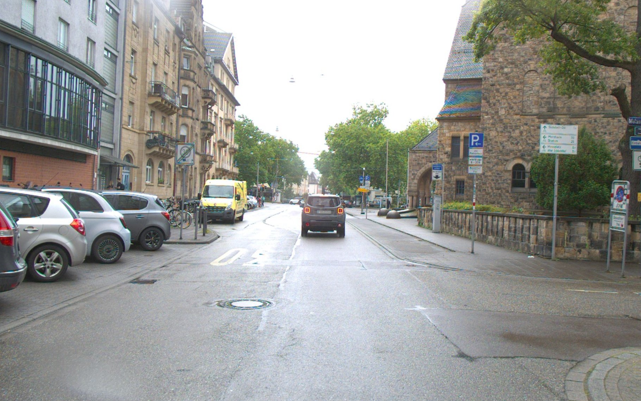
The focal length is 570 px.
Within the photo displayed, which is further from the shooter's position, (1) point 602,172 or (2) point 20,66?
(1) point 602,172

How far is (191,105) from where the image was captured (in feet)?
187

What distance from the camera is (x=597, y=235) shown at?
612 inches

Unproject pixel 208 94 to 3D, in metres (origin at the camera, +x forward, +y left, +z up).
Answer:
(66.02, 12.99, 11.78)

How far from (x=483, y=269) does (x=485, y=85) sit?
78.0 feet

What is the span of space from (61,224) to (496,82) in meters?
29.9

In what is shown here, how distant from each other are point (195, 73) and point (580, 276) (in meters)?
50.0

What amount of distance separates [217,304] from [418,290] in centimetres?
338

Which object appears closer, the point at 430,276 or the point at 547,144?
the point at 430,276

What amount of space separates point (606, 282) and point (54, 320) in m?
10.7

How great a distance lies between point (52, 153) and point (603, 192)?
94.4 ft

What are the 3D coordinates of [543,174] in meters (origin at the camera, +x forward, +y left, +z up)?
(31.13, -12.28, 1.36)

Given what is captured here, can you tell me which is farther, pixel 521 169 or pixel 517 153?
pixel 521 169

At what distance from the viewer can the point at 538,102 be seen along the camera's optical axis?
33.3 meters

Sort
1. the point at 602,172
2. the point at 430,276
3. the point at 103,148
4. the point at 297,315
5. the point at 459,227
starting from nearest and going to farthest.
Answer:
the point at 297,315
the point at 430,276
the point at 459,227
the point at 602,172
the point at 103,148

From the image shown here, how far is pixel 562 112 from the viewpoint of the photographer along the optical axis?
33.1 m

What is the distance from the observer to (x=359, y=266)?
1306 cm

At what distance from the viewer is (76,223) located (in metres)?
9.99

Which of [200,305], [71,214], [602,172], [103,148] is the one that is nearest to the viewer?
[200,305]

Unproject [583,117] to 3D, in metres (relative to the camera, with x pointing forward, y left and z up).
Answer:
(32.54, -15.21, 4.57)

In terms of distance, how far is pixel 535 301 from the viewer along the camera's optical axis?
29.6ft

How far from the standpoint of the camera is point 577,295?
32.6 ft

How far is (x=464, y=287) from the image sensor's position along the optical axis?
10106mm
